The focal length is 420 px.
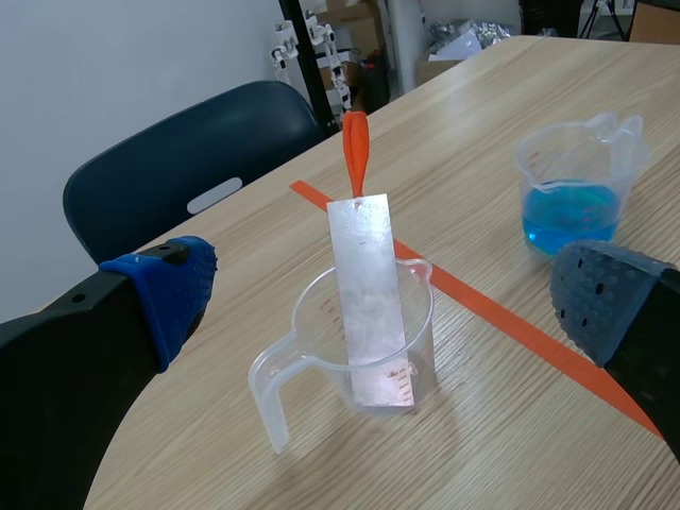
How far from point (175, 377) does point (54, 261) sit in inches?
37.36

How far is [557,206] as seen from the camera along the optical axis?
1.076 feet

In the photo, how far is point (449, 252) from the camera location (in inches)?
16.05

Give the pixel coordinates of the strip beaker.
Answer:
[320,352]

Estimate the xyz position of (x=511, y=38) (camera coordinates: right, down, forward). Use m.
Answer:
(0.314, -0.419, 0.774)

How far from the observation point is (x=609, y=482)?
238mm

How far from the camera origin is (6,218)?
0.989m

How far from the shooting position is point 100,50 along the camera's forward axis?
1.110m

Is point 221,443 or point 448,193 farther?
point 448,193

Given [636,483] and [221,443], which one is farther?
[221,443]

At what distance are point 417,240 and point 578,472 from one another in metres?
0.245

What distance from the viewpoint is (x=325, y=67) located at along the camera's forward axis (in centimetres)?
204.3

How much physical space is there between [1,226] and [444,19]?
2.457 meters

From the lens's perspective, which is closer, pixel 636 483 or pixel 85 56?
pixel 636 483

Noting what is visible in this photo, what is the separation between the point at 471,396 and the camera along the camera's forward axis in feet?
0.974

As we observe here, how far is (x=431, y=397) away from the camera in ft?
0.997

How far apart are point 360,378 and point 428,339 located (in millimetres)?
50

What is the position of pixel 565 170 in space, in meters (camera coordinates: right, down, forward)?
(0.206, -0.086, 0.385)
